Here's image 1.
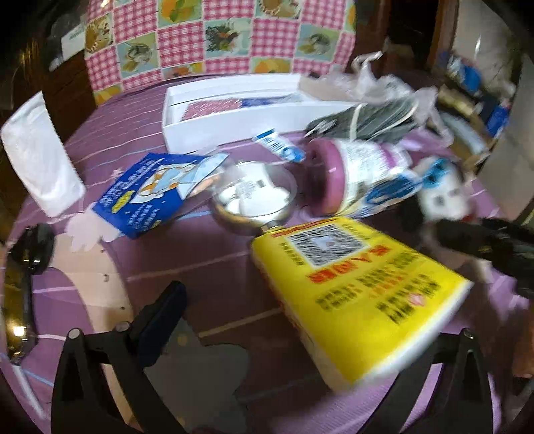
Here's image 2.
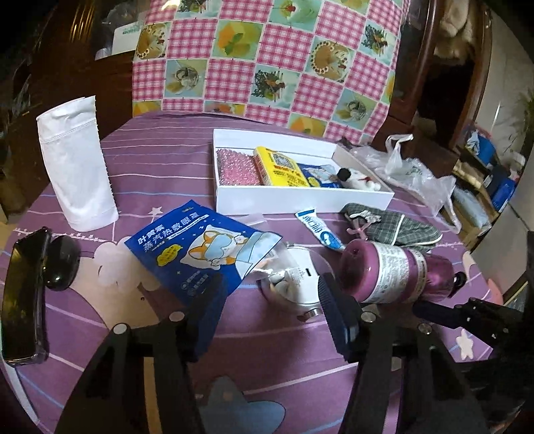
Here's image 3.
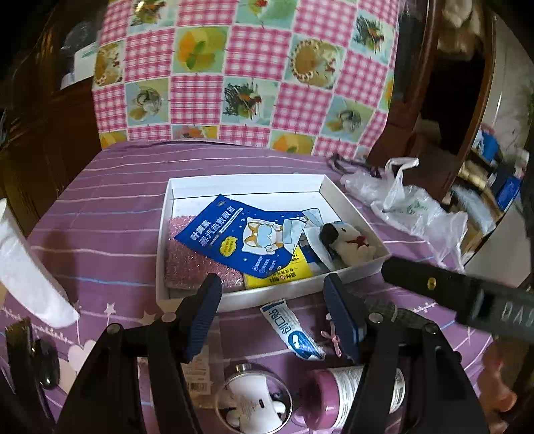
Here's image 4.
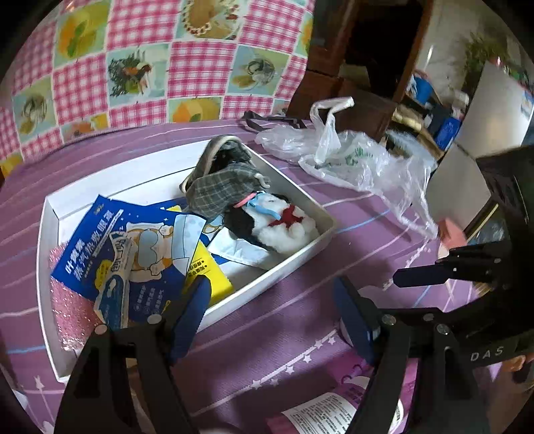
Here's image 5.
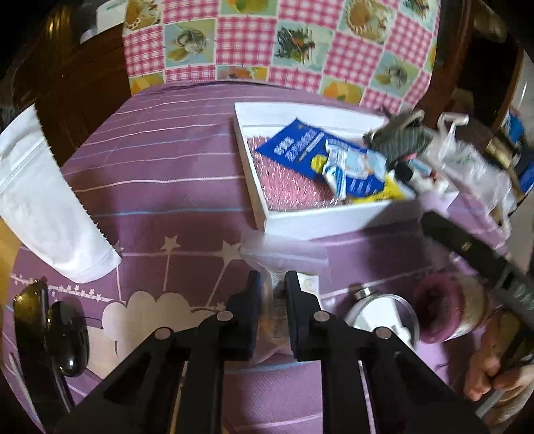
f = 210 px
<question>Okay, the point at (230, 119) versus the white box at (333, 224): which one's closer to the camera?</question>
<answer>the white box at (333, 224)</answer>
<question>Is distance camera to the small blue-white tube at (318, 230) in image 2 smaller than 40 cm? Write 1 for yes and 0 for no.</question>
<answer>1</answer>
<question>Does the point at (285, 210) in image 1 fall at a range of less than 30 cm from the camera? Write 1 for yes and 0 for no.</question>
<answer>1</answer>
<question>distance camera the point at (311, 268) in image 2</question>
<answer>approximately 17.2 cm</answer>
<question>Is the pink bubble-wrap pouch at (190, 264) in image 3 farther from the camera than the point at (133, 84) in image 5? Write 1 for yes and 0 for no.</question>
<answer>0</answer>
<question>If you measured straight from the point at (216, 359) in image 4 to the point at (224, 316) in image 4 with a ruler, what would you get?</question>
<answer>approximately 3.4 cm</answer>
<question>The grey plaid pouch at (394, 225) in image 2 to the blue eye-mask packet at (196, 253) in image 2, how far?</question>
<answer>approximately 19.9 cm</answer>
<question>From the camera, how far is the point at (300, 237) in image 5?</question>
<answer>approximately 16.1 cm</answer>
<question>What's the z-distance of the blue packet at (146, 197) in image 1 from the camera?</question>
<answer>approximately 13.4 cm</answer>
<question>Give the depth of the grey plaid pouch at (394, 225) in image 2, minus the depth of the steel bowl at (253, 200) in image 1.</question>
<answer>5.7 cm</answer>
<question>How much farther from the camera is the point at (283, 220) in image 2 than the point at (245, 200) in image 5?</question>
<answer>5.5 cm</answer>
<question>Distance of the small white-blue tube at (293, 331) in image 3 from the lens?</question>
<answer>approximately 18.2 cm</answer>
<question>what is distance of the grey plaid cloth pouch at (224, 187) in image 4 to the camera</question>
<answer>approximately 13.3 cm</answer>
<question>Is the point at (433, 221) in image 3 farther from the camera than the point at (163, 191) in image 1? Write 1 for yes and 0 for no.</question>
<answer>1</answer>
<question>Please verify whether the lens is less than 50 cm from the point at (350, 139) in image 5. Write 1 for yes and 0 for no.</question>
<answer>1</answer>
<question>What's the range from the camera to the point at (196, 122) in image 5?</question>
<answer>approximately 27.3 cm</answer>
